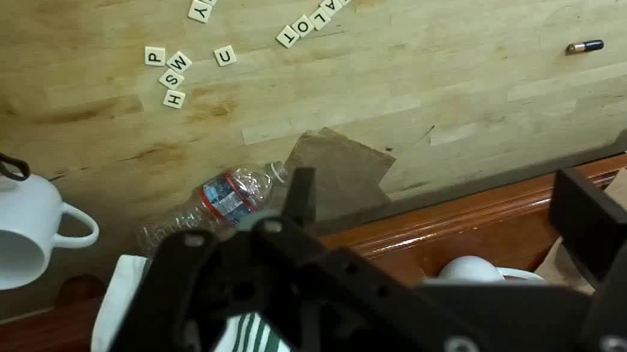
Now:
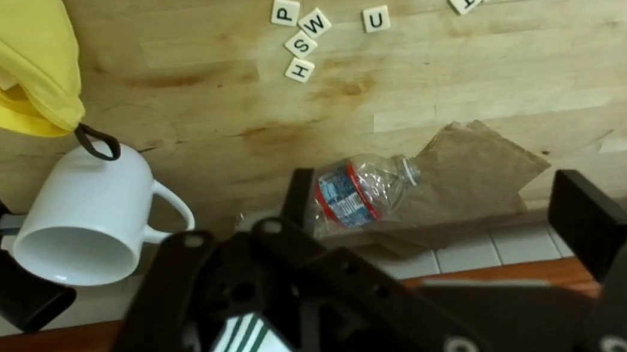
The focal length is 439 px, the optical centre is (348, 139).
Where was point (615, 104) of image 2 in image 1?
[427, 105]
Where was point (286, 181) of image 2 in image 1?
[182, 195]
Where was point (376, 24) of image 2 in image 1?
[226, 59]
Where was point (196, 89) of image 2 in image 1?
[93, 122]
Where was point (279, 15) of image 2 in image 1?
[150, 58]
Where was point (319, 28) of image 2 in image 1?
[183, 66]
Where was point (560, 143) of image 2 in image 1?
[398, 140]
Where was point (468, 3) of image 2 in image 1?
[290, 39]
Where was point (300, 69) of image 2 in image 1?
[174, 98]
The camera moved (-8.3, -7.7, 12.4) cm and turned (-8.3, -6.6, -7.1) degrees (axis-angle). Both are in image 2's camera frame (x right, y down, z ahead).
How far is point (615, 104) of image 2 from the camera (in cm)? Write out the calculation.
In image 1: (427, 105)
Lens distortion: small
Corrected for the turn = (427, 105) rotated by (8.3, 6.6, 7.1) degrees = (491, 52)
Shift in x = 491 - 615 = -124 px
Pixels from centre = 491 - 348 = 143 px
Depth = (focal length × move right - pixels from centre × move ahead) / shift = (439 × (-8.3) - 143 × 12.4) / (-124) = (-3643.7 - 1773.2) / (-124) = -5416.9 / (-124) = 43.7 cm
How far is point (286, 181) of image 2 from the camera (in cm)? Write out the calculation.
In image 1: (182, 195)
Lens distortion: small
Corrected for the turn = (182, 195) rotated by (8.3, 6.6, 7.1) degrees = (237, 113)
Shift in y = 113 - 181 = -68 px
Pixels from centre = 113 - 139 = -26 px
Depth = (focal length × move down - pixels from centre × move ahead) / shift = (439 × (-7.7) - (-26) × 12.4) / (-68) = (-3380.3 - (-322.4)) / (-68) = -3057.9 / (-68) = 45.0 cm
